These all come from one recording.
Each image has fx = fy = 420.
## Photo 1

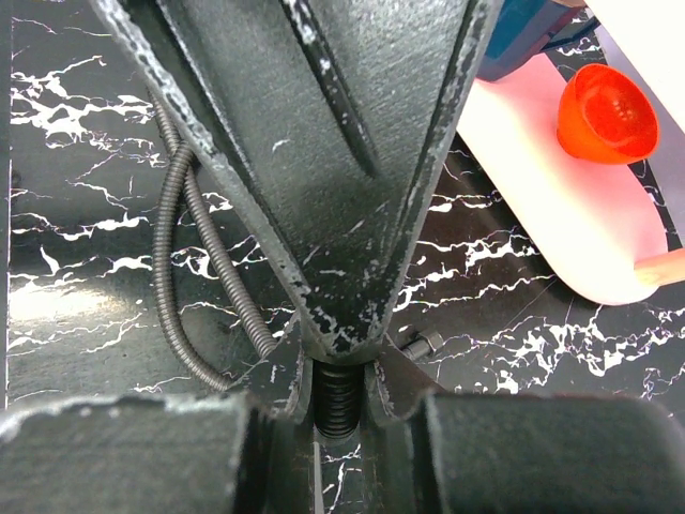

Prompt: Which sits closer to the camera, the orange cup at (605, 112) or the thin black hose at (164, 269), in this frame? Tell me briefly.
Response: The thin black hose is closest.

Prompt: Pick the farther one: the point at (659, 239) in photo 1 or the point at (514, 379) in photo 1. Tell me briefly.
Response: That would be the point at (659, 239) in photo 1.

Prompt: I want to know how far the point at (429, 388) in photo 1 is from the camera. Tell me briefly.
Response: 7.8 cm or so.

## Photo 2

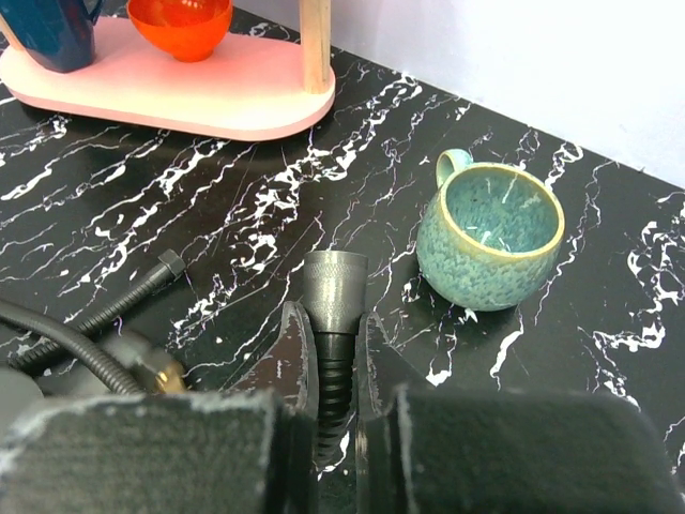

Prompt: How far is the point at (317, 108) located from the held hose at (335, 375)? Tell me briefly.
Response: approx 38.7 cm

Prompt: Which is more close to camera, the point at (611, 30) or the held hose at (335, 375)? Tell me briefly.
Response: The closer one is the held hose at (335, 375).

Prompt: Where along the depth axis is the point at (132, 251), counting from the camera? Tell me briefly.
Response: Estimated at 37.4 cm.

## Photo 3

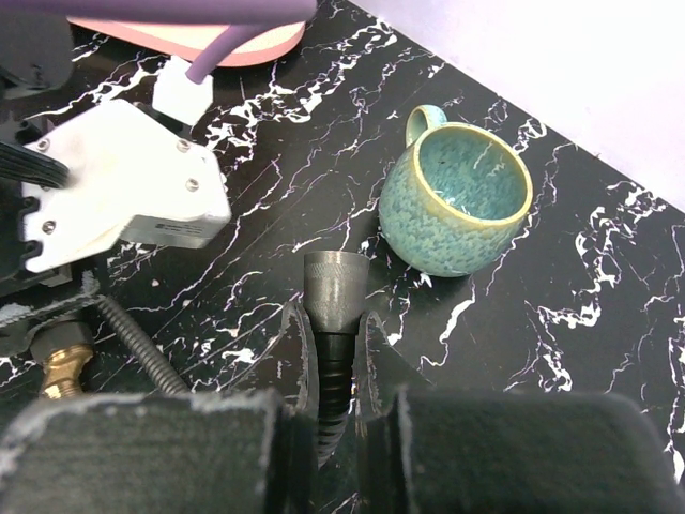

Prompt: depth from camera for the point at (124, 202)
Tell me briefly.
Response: Somewhere near 14.7 cm.

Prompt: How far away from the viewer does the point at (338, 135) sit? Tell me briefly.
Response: That's 40.1 cm.

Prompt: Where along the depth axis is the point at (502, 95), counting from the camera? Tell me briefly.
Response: The camera is 48.8 cm from the point at (502, 95).

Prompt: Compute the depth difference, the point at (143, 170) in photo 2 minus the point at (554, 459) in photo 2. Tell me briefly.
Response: It's 39.9 cm deeper.

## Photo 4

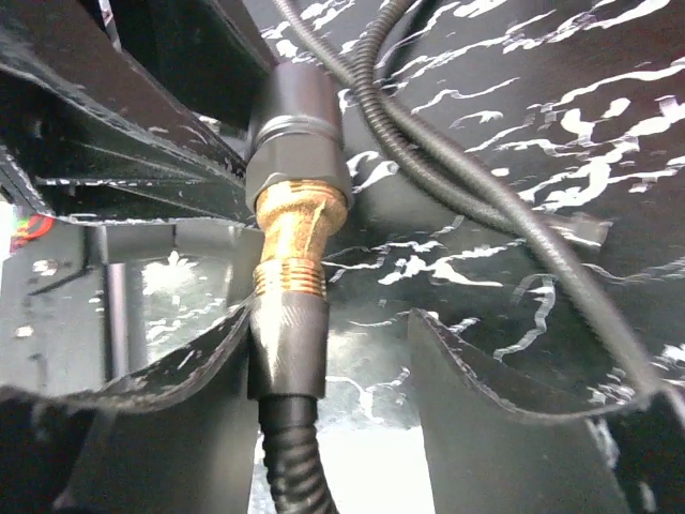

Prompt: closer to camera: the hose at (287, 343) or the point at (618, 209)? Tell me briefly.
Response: The hose at (287, 343), it seems.

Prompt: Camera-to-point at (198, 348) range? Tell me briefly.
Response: Roughly 10.4 cm from the viewpoint.

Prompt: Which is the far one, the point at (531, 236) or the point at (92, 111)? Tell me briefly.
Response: My answer is the point at (531, 236).

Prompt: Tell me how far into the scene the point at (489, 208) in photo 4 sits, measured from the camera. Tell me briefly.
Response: The depth is 22.0 cm.

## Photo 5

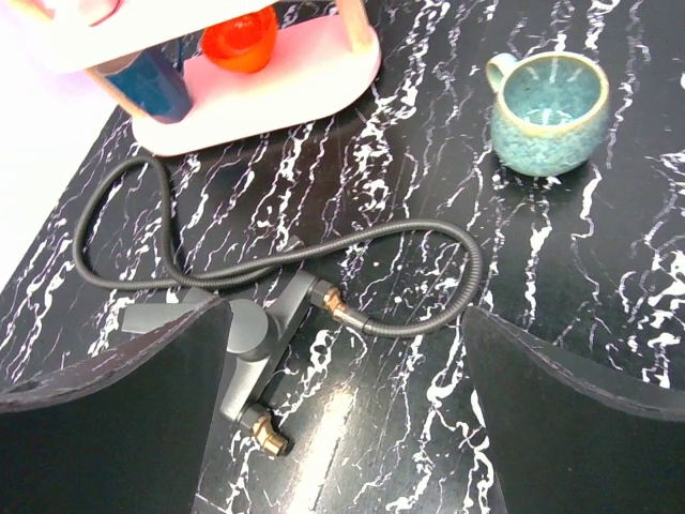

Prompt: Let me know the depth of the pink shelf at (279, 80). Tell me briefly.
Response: Estimated at 58.3 cm.

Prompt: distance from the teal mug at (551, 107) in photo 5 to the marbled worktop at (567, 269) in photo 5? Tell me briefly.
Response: Roughly 17.8 cm in a straight line.

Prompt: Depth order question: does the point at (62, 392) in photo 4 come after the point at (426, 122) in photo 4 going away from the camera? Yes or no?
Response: yes

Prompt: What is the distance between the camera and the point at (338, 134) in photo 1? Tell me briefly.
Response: Depth: 6.9 cm.

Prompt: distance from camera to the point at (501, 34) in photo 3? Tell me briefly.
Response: Looks like 44.6 cm.

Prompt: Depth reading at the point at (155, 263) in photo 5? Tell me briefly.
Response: Approximately 56.4 cm.

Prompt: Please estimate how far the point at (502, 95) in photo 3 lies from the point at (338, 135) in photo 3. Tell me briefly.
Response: 22.2 cm

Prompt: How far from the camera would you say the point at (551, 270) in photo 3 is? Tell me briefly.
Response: Estimated at 37.9 cm.

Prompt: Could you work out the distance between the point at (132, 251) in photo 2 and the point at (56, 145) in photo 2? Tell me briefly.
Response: Around 18.4 cm.

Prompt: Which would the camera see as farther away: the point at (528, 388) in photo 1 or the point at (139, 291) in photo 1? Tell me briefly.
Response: The point at (528, 388) in photo 1 is the farther one.

